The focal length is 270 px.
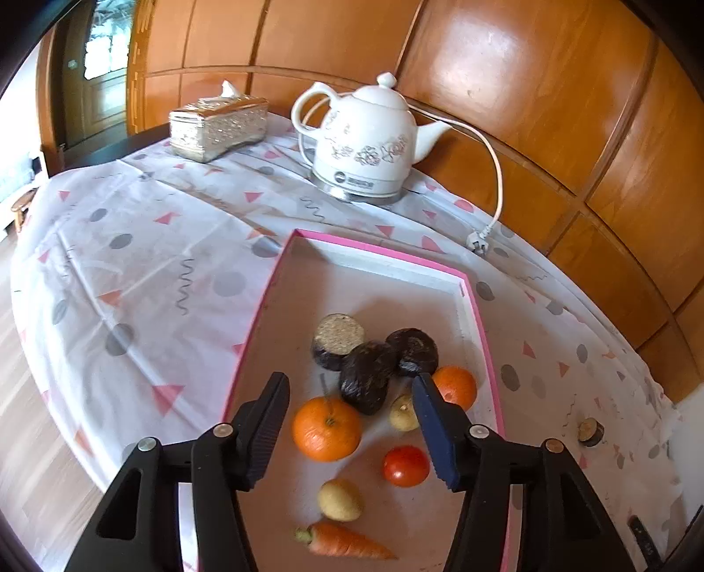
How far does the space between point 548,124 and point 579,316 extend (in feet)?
1.10

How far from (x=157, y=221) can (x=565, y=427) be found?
543mm

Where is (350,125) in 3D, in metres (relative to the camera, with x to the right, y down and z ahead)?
(0.001, -0.237, 0.298)

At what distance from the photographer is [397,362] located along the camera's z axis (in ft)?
0.64

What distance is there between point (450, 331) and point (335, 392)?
13.1 centimetres

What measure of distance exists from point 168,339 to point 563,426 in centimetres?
40.5

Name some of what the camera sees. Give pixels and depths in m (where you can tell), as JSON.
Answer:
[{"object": "white electric kettle", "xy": [364, 141], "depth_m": 0.305}, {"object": "pink-rimmed tray", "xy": [472, 308], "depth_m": 0.244}, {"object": "carrot", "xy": [348, 544]}, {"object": "red tomato", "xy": [405, 465], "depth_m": 0.140}, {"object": "silver tissue box", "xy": [217, 128], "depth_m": 0.345}]

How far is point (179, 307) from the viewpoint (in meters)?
0.20

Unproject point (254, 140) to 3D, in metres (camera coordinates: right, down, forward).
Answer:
(-0.189, -0.331, 0.442)

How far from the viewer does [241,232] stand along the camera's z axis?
0.27m

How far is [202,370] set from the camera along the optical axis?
17.0 centimetres

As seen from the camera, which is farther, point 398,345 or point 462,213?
point 462,213

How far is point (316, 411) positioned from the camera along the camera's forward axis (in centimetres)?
14.2

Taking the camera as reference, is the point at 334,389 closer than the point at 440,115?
Yes

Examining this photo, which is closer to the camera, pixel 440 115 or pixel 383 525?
pixel 383 525

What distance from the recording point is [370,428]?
0.568ft

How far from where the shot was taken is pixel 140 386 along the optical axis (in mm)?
145

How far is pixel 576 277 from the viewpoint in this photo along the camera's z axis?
387 millimetres
